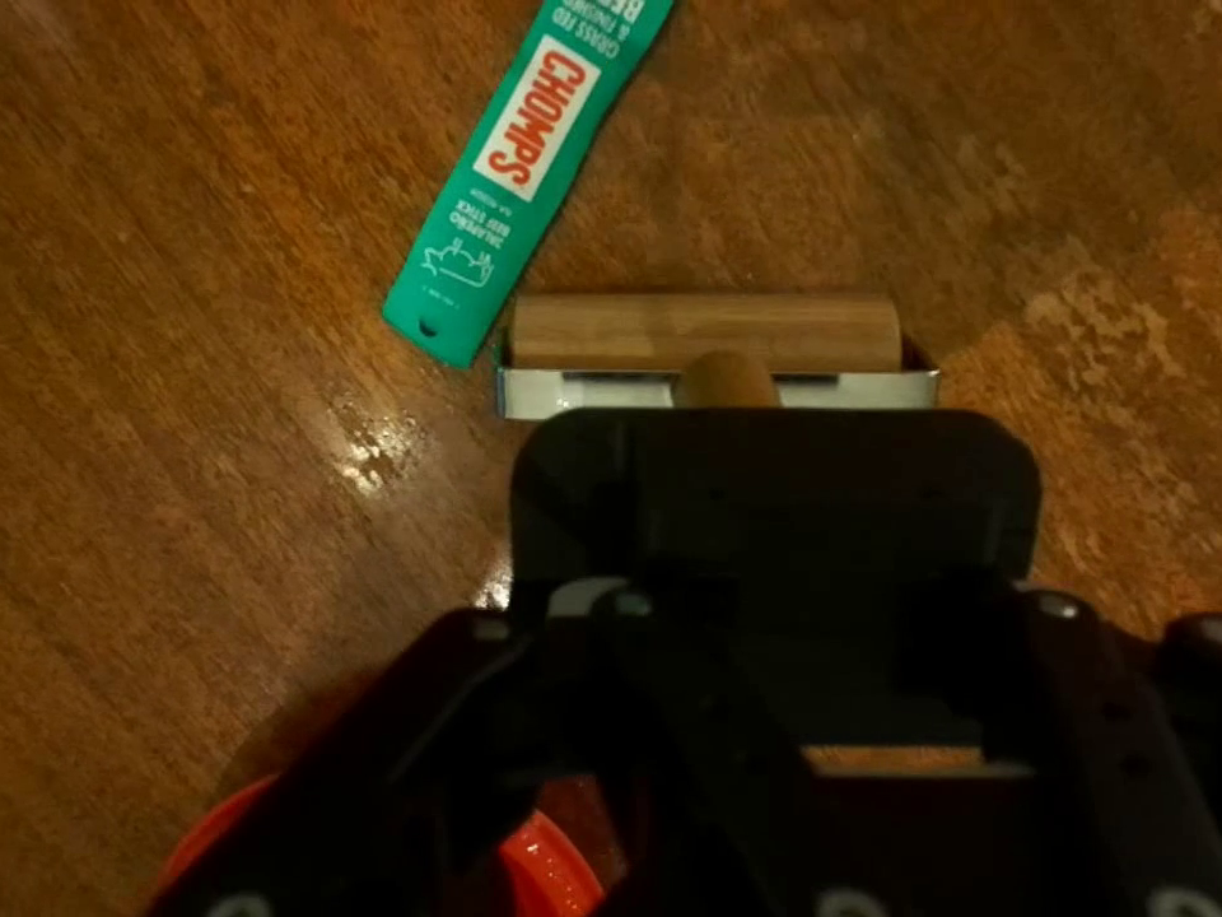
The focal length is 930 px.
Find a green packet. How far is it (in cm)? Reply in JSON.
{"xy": [484, 240], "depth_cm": 29.9}
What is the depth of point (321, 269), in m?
0.307
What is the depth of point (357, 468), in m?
0.316
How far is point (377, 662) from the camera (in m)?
0.326
